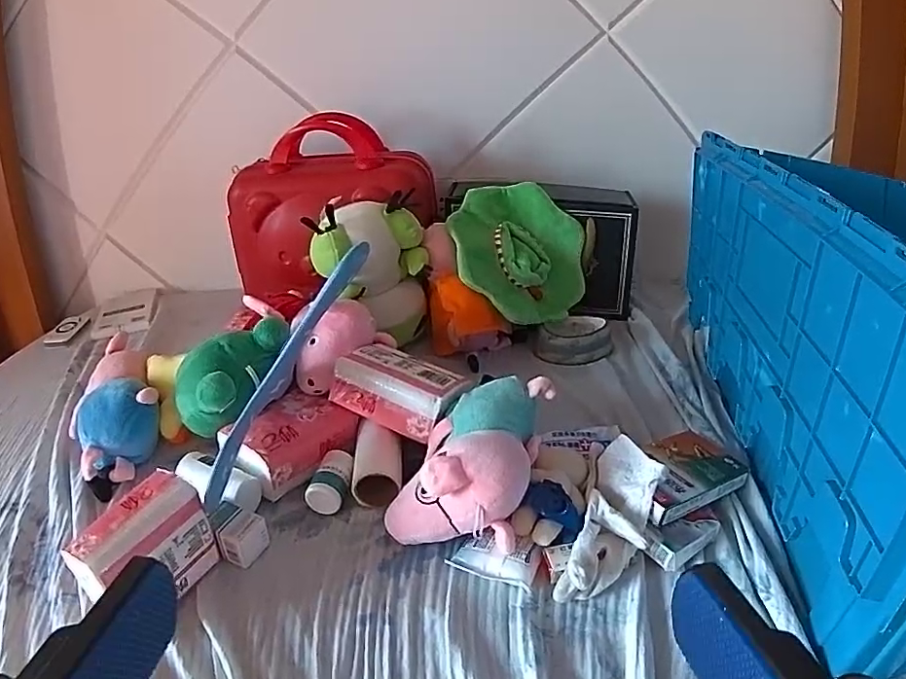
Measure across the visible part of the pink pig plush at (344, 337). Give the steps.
Actual size ≈ 10.0 cm
Edges: (295, 373), (374, 317)
Size in pixels = sqrt((374 - 295)^2 + (373 - 317)^2) = 97 px
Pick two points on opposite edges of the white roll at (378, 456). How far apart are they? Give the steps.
Actual size ≈ 7.9 cm
Edges: (375, 508), (380, 425)
Size in pixels = sqrt((380 - 375)^2 + (508 - 425)^2) = 83 px
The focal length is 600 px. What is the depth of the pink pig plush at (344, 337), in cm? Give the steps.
Distance from the camera = focal length * actual size / size in pixels = 600 * 10.0 / 97 = 61.9 cm
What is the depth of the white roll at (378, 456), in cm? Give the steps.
Distance from the camera = focal length * actual size / size in pixels = 600 * 7.9 / 83 = 57.1 cm
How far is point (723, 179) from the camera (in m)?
0.513
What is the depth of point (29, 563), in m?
0.454
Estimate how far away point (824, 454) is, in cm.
34.0
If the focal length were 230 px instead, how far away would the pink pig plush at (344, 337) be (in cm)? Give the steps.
Distance from the camera = focal length * actual size / size in pixels = 230 * 10.0 / 97 = 23.7 cm
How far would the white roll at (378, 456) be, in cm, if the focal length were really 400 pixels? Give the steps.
Distance from the camera = focal length * actual size / size in pixels = 400 * 7.9 / 83 = 38.1 cm
